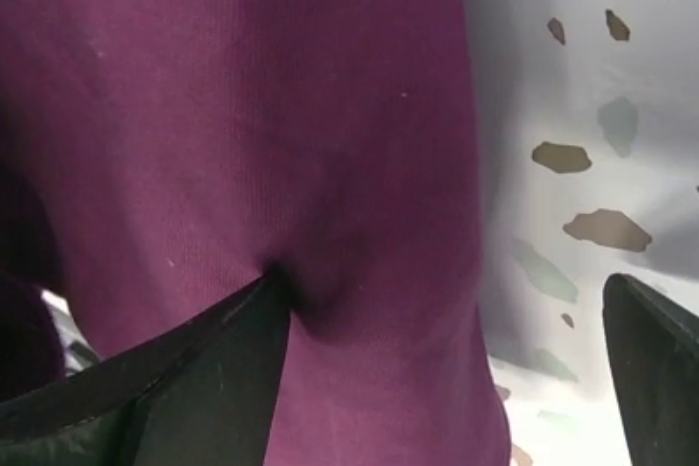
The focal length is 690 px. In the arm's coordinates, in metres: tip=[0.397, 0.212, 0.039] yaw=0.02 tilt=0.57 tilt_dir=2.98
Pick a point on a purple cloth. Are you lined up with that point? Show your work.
Purple cloth: at (176, 65)
Going straight down, the gripper lands at: (445, 286)
Error right in the image ≈ -0.044 m
Error up in the image ≈ 0.050 m
Image right, in the arm's axes = (cos(yaw), sin(yaw)) = (cos(0.02), sin(0.02)) = (1.000, 0.020)
Image up, in the arm's axes = (-sin(yaw), cos(yaw)) = (-0.020, 1.000)
Move = error right * image right + error up * image up = -0.044 * (1.000, 0.020) + 0.050 * (-0.020, 1.000) = (-0.045, 0.049) m
New position = tip + move = (0.397, 0.212) + (-0.045, 0.049) = (0.352, 0.261) m
Length of the move = sqrt((-0.045)^2 + 0.049^2) = 0.067 m
Lined up (within 0.02 m)? 0.067 >= 0.02, so no
